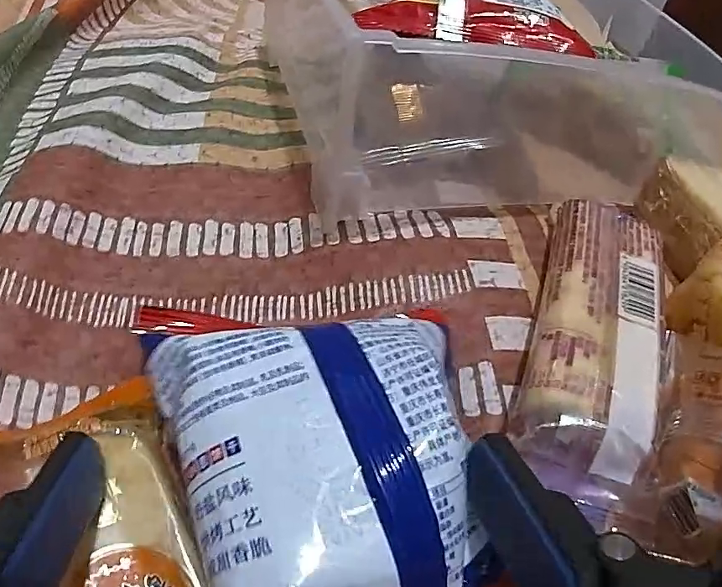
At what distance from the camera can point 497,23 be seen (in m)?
0.169

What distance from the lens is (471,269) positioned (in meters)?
0.176

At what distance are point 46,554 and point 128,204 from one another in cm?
14.3

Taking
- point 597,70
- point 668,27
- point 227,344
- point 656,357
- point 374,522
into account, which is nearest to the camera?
point 374,522

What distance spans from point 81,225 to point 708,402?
0.213 m

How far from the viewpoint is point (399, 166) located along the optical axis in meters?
0.173

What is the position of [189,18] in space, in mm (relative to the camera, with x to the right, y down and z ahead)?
(-108, -185, 296)

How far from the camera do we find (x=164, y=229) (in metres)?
0.180

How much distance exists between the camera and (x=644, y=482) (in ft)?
0.378

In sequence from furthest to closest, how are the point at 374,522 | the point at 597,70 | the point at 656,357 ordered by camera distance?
the point at 597,70 > the point at 656,357 > the point at 374,522

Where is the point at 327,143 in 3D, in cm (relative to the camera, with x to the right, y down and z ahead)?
(-1.0, -5.0, 16.6)

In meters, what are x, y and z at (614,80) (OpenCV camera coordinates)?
(0.094, -0.076, 0.160)

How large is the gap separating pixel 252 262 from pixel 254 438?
0.094 m

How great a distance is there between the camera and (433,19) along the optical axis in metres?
0.171

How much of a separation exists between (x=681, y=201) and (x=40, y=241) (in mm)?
259

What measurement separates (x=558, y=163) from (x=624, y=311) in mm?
73

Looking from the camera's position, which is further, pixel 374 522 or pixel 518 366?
pixel 518 366

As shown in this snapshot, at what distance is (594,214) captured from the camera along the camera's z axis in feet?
0.581

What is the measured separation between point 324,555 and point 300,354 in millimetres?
42

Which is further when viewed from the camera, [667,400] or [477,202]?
[477,202]

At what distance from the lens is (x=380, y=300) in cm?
16.8

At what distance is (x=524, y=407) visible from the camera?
0.129 meters

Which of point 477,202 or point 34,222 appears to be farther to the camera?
point 477,202
